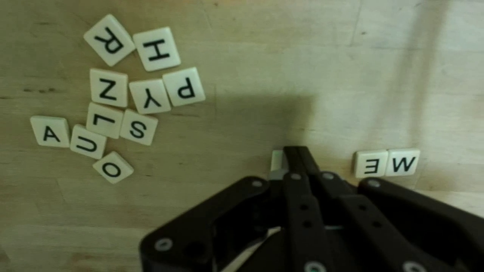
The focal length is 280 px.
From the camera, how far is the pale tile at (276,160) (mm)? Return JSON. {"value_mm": 177}
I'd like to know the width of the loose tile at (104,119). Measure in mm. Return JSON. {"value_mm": 19}
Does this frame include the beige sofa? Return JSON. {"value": false}
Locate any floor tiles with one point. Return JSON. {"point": null}
